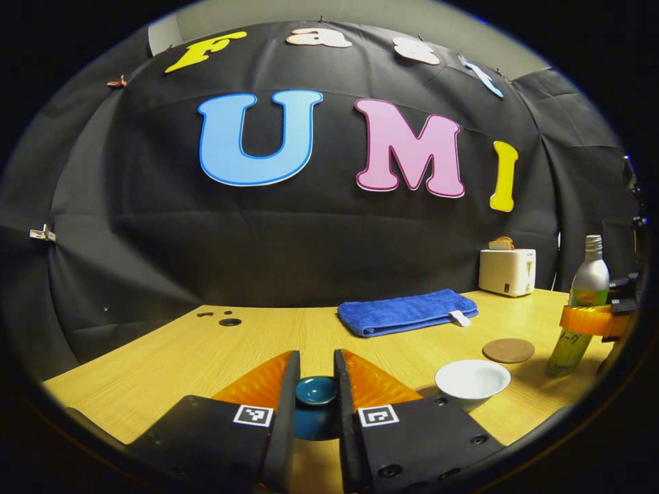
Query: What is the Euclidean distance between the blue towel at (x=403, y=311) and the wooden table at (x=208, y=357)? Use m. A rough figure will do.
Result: About 0.42 m.
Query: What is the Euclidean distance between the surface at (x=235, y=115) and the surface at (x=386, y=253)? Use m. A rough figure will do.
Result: About 0.59 m.
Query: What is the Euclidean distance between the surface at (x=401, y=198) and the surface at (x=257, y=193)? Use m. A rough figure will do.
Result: About 0.38 m.
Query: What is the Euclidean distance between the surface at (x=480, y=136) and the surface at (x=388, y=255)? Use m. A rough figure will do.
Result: About 0.60 m.
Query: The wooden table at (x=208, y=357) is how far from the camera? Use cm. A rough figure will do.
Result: About 27 cm.
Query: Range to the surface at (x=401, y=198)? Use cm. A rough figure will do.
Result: About 57 cm.
